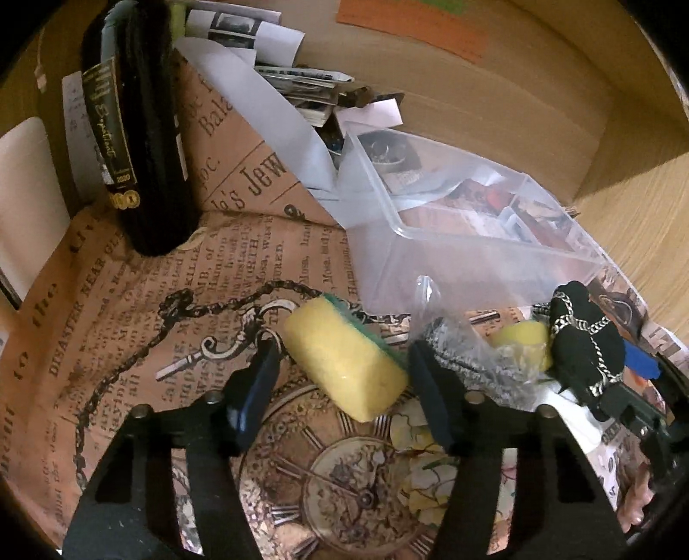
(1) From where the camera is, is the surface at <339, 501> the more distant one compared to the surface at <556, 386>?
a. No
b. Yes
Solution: a. No
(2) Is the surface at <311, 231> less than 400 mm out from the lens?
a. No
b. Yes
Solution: b. Yes
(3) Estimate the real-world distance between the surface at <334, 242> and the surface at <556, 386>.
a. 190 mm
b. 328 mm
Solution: a. 190 mm
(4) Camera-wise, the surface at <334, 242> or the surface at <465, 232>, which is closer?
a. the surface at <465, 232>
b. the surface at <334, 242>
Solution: b. the surface at <334, 242>
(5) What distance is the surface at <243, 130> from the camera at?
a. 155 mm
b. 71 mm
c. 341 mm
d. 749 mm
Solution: a. 155 mm
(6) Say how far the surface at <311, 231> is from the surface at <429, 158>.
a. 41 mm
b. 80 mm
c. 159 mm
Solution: c. 159 mm
